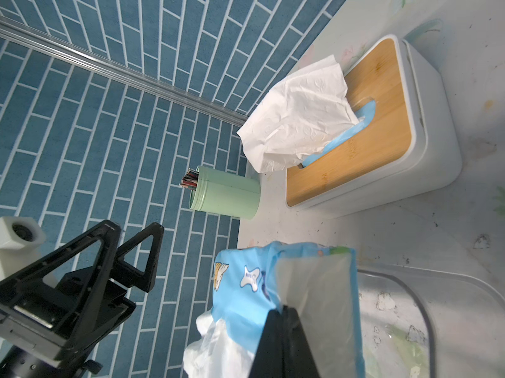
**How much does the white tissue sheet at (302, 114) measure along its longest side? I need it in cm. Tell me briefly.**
The span of the white tissue sheet at (302, 114) along its longest direction is 12.2 cm.

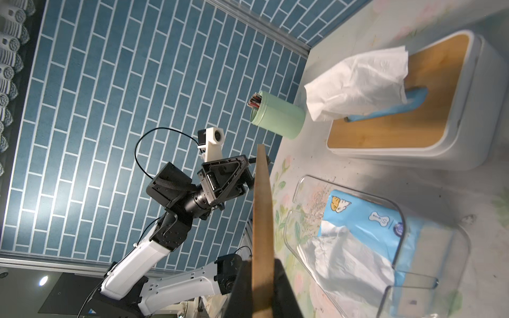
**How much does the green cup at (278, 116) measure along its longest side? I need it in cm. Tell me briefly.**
The span of the green cup at (278, 116) along its longest direction is 15.3 cm.

